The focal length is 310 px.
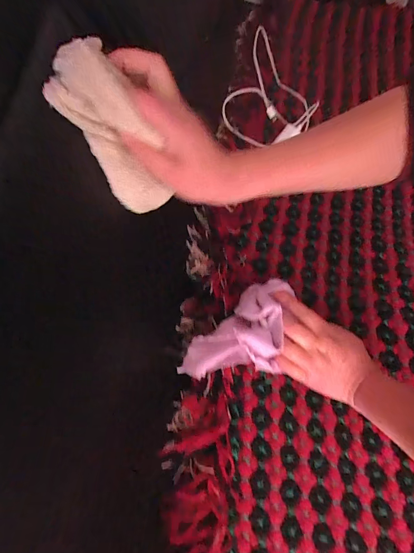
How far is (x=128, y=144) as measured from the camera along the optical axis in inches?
11.01

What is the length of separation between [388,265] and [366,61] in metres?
0.46

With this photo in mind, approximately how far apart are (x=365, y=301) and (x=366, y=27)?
1.846ft

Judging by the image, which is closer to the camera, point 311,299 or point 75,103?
point 75,103

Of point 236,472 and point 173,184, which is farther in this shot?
point 236,472

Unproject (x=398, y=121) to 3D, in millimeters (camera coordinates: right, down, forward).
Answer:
(174, -141, 282)

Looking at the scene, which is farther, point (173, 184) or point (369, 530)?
point (369, 530)

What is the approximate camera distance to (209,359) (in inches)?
15.14

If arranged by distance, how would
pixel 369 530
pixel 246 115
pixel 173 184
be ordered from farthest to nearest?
1. pixel 246 115
2. pixel 369 530
3. pixel 173 184

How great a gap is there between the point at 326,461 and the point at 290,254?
28.1 cm

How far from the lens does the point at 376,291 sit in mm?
462

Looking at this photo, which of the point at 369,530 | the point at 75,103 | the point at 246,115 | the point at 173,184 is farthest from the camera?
the point at 246,115

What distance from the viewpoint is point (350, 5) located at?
65.8 cm

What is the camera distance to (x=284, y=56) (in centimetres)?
61.0

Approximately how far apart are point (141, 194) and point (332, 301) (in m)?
0.31

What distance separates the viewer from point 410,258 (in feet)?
1.57

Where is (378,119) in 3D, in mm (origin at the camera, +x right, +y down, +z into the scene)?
(159, -145, 288)

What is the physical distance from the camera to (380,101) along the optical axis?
0.944ft

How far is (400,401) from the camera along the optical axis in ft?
1.11

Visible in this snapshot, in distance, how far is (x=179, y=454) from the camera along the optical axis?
1.212 ft

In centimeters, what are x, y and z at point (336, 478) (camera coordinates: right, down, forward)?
(15.8, 24.5, 37.8)

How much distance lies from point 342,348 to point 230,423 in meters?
0.17

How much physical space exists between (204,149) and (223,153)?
0.02m
